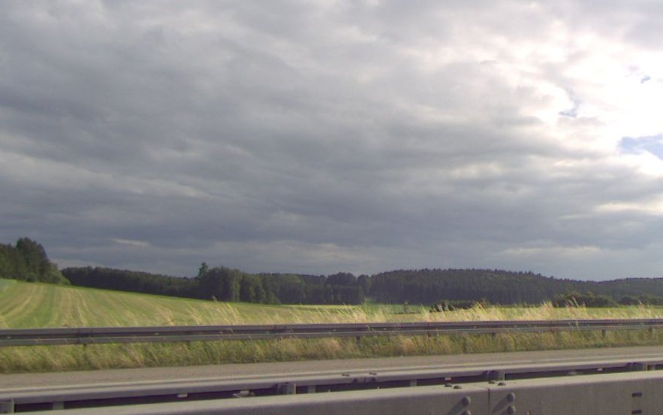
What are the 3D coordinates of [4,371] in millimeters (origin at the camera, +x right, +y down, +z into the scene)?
(-5462, 2683, 12919)

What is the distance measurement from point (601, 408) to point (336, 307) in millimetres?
9692

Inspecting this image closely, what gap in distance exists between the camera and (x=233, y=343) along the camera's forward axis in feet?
52.0

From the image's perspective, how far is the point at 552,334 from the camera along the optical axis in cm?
1965

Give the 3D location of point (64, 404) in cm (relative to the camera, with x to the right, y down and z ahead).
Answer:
(-342, 245, 975)

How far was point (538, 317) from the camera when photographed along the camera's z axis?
777 inches

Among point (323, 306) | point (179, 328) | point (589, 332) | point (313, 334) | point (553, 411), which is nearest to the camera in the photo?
point (553, 411)

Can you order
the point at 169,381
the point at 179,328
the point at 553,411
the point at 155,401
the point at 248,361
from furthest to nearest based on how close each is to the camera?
1. the point at 179,328
2. the point at 248,361
3. the point at 169,381
4. the point at 155,401
5. the point at 553,411

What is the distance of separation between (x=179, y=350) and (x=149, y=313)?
1.55m

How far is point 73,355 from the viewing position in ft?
47.5

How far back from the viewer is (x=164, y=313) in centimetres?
1701

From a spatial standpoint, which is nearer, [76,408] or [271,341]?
[76,408]

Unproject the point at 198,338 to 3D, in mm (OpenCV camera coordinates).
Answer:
(-2778, 2678, 15856)

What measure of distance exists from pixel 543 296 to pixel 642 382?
53.3ft

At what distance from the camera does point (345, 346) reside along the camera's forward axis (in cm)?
1679

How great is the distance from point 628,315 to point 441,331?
6755 millimetres

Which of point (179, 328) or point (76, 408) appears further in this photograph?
point (179, 328)

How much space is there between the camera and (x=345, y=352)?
16252 mm

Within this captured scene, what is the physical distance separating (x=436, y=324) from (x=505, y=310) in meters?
2.37

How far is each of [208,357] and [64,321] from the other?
279 centimetres

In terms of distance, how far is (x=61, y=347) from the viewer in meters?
14.5

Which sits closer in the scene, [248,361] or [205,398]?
[205,398]

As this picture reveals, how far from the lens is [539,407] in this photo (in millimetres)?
9333
